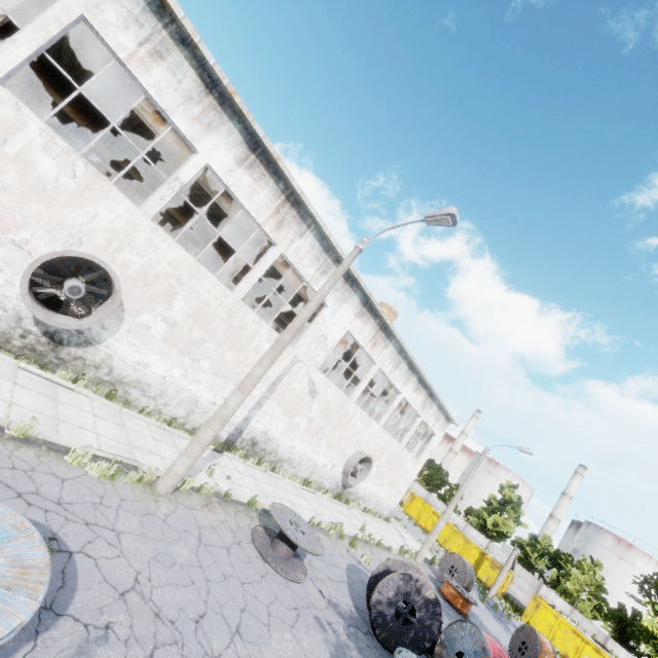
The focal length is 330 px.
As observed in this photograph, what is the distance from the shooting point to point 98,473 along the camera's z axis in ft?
23.6

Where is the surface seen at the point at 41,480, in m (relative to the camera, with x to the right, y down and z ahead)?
(-5.29, 2.79, 6.06)

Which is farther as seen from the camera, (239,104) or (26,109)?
(239,104)

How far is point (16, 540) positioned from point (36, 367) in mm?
7620

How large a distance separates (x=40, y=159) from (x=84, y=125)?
15763mm

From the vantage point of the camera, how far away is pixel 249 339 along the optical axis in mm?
13758

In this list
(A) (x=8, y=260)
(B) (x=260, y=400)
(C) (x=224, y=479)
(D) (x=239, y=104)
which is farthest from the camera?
(B) (x=260, y=400)

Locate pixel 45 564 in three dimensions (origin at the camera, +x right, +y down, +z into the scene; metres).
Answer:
(-3.25, 2.70, 3.77)

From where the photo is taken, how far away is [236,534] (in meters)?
9.13

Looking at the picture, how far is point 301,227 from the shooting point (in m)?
13.6

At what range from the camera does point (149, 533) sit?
22.3 ft

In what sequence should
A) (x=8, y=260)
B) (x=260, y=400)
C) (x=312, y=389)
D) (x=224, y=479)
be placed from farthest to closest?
(x=312, y=389) > (x=260, y=400) > (x=224, y=479) > (x=8, y=260)

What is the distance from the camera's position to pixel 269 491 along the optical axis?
548 inches

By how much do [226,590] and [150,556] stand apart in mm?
1809

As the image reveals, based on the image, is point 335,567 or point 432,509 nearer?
point 335,567

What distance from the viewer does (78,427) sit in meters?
8.37

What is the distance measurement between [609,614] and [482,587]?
1790cm

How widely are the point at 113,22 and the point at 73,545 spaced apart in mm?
11870

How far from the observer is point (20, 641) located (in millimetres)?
3803

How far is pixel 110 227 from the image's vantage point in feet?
31.9

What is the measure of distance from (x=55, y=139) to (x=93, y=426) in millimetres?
7528

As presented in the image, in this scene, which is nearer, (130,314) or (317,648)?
(317,648)

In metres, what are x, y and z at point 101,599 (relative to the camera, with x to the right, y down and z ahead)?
(-3.38, 4.02, 4.88)
